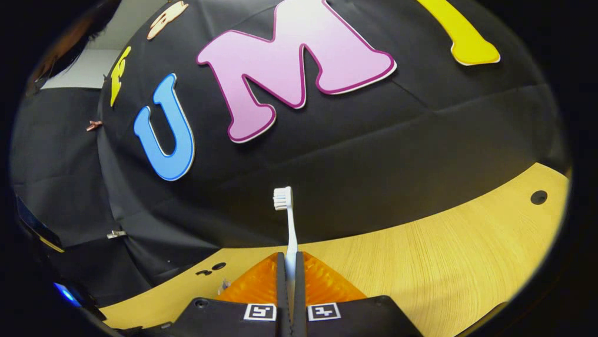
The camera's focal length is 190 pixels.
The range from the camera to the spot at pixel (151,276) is 567 mm.
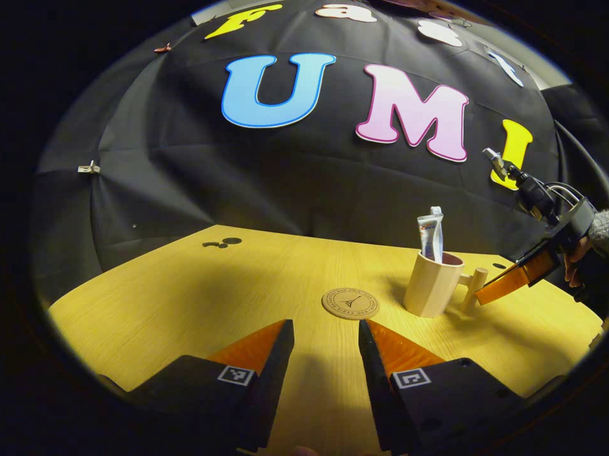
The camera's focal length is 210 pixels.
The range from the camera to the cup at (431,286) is 239 mm.
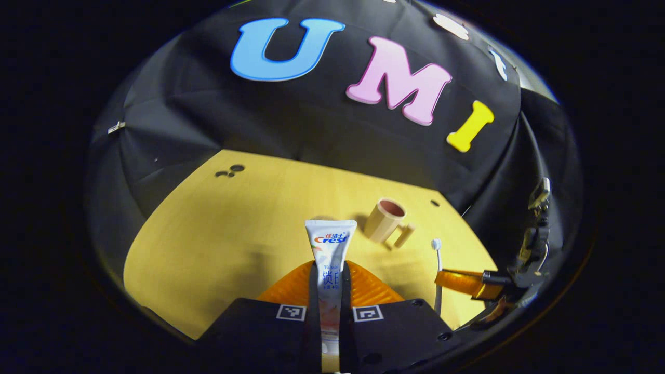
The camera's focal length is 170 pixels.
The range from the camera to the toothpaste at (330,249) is 125 mm.
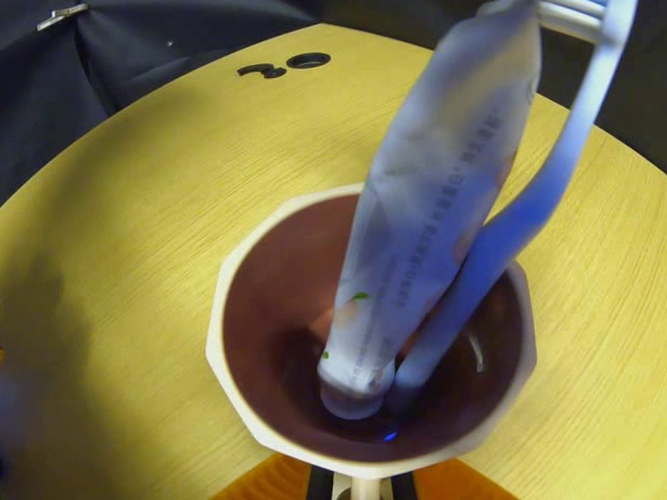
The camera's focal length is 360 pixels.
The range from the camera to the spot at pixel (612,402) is 137 mm.
